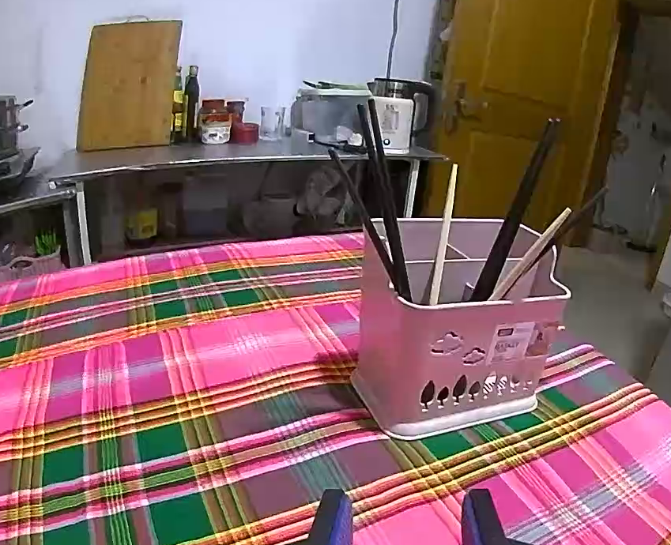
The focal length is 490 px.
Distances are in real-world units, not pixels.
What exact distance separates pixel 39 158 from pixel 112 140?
28.3 centimetres

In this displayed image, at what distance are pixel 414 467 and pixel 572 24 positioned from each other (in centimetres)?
197.9

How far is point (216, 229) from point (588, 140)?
162.5 cm

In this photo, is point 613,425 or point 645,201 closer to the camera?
point 613,425

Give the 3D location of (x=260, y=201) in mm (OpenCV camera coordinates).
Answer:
(-272, -262, 1732)

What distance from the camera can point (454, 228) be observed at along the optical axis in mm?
402

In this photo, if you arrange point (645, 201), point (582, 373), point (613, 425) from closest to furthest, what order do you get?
point (613, 425), point (582, 373), point (645, 201)

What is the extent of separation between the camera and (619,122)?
3178 mm

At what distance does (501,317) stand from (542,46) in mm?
1732

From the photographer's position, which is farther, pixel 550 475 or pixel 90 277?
pixel 90 277

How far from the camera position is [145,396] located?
37.3 cm

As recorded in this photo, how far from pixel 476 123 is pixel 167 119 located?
1061 millimetres

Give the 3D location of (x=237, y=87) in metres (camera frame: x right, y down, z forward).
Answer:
(-0.365, -0.677, 1.648)

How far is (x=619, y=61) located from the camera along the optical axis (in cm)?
285.9

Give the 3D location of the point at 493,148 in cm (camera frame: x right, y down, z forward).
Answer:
(57.2, -48.6, 173.3)

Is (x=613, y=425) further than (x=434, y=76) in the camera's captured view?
No

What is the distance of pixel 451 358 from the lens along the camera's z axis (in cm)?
33.2

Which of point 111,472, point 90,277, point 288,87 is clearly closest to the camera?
point 111,472

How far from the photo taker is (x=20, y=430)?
1.050 feet

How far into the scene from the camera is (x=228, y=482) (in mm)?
296

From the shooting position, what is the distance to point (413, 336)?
0.316 metres

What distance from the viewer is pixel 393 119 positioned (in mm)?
1439
